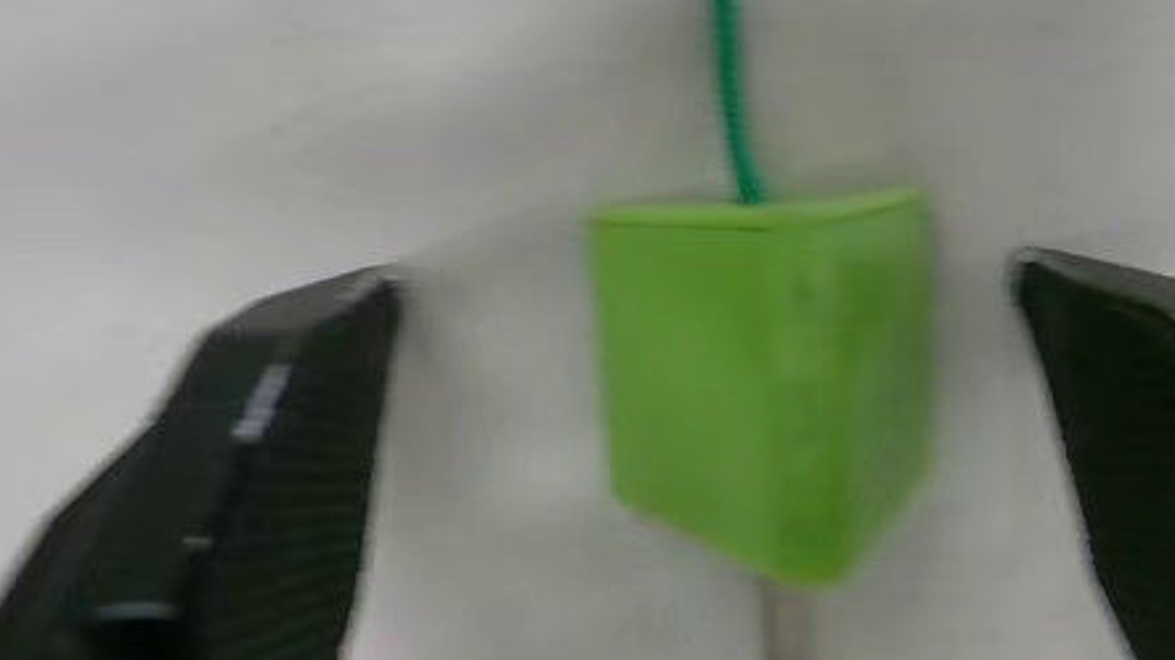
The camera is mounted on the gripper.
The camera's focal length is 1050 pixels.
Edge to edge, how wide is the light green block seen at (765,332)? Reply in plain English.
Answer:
Side to side, the width of the light green block seen at (765,332) is about 1.2 inches.
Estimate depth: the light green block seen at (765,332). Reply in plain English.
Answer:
The depth of the light green block seen at (765,332) is 3.3 inches.
